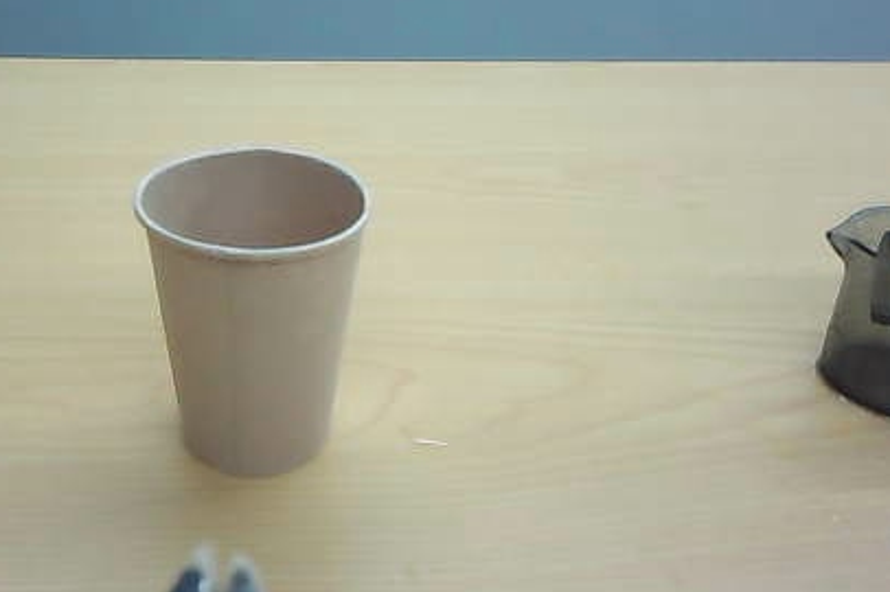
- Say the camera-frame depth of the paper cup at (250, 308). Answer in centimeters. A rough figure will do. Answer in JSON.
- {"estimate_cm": 30}
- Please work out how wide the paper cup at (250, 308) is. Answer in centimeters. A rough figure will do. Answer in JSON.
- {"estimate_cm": 6}
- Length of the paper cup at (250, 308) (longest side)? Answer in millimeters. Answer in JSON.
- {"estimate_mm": 110}
